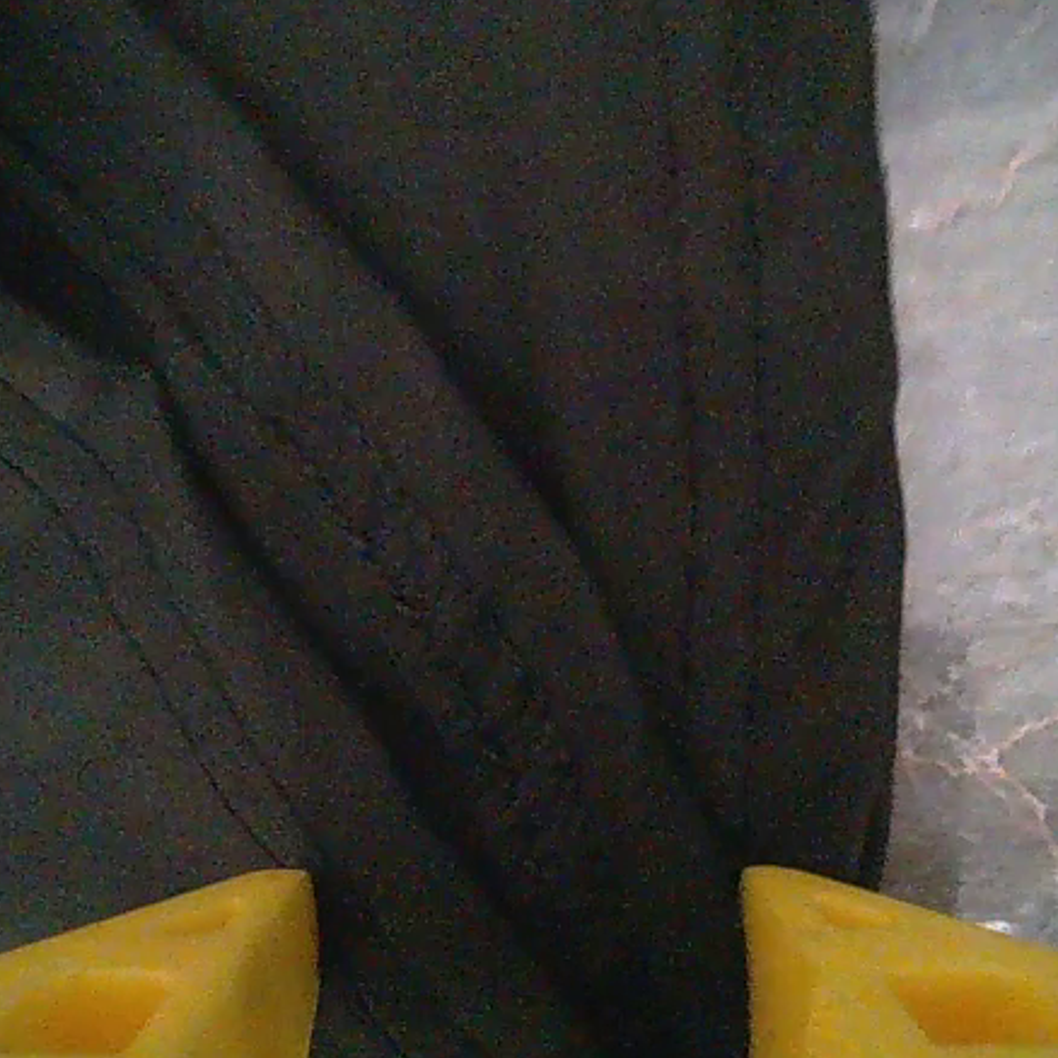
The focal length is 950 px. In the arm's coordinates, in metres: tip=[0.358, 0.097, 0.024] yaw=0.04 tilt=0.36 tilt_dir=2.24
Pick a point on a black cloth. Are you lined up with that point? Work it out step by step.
Black cloth: pixel (322, 419)
Where the gripper would land: (528, 906)
Error right in the picture ≈ -0.020 m
Error up in the picture ≈ 0.048 m
Picture right, in the arm's axes = (cos(yaw), sin(yaw)) = (cos(0.04), sin(0.04)) = (0.999, 0.040)
Picture up, in the arm's axes = (-sin(yaw), cos(yaw)) = (-0.040, 0.999)
Move = error right × picture right + error up × picture up = -0.020 × (0.999, 0.040) + 0.048 × (-0.040, 0.999) = (-0.022, 0.047) m
New position = tip + move = (0.358, 0.097) + (-0.022, 0.047) = (0.336, 0.144) m
Distance to move = √((-0.022)² + 0.047²) = 0.052 m
Lined up (within 0.02 m)? 0.052 ≥ 0.02, so no
